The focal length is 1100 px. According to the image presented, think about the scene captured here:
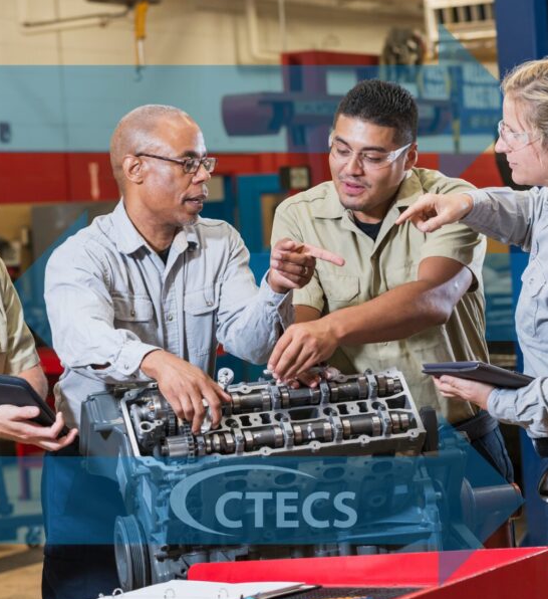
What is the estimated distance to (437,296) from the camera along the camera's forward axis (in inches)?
91.0

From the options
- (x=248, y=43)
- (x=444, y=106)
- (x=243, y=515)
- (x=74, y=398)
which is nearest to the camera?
(x=243, y=515)

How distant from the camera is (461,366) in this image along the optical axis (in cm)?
191

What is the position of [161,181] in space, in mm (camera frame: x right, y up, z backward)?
(-224, 234, -2175)

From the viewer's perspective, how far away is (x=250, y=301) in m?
2.22

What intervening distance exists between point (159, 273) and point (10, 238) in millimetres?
5112

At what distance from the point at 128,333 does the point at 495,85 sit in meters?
3.61

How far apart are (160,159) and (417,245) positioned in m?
0.62

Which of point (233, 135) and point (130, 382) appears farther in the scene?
point (233, 135)

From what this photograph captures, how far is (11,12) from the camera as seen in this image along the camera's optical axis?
7.82 meters

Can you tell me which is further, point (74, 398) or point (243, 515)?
point (74, 398)

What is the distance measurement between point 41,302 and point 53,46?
298 cm

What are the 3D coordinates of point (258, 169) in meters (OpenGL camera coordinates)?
(-0.11, 0.96, -8.07)

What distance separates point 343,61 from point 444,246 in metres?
4.49

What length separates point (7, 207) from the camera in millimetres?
7138

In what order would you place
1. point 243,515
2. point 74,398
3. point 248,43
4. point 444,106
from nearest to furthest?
point 243,515 → point 74,398 → point 444,106 → point 248,43

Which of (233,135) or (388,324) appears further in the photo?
(233,135)

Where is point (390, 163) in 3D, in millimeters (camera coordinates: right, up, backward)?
(242, 281, -2273)

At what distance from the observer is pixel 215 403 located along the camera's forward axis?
1.86 meters

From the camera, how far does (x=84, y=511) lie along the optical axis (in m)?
2.19

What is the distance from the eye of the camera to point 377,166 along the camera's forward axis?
2.27m

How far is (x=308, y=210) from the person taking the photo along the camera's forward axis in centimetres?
247

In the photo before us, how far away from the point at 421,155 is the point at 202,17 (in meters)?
4.92
